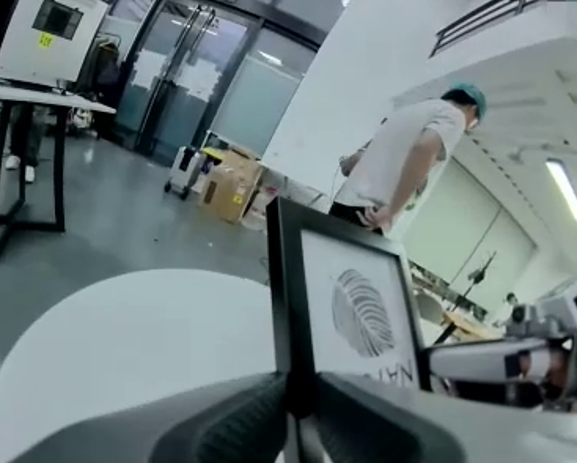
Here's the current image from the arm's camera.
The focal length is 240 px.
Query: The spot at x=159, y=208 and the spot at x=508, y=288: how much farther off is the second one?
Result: 1.77 m
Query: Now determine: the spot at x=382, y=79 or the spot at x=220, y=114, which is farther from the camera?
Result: The spot at x=220, y=114
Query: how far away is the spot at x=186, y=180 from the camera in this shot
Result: 2.67 m
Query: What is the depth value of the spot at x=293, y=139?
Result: 3.12 m
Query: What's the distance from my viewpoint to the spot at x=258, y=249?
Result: 2.49 m
